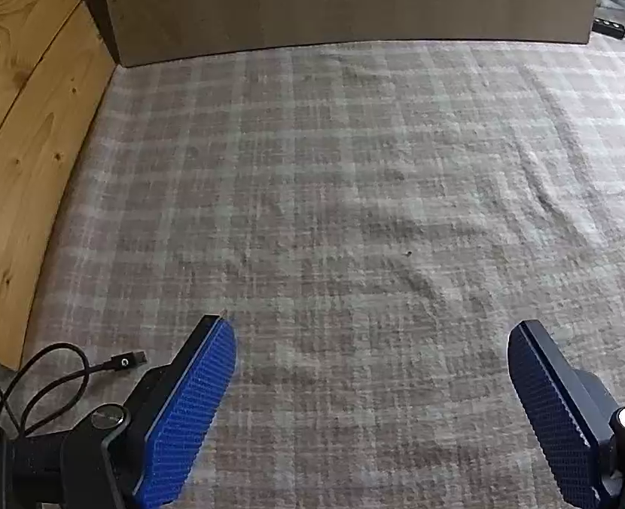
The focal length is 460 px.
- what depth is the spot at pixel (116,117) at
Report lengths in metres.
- Somewhere near 0.441m.
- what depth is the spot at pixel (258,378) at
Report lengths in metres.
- Somewhere near 0.298m.
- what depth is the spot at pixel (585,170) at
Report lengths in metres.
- Somewhere near 0.355m.
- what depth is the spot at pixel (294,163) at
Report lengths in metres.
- Somewhere near 0.388m.
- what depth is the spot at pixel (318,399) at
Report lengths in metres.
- Somewhere near 0.288m.
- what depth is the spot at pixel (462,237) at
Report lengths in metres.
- Somewhere near 0.336m.
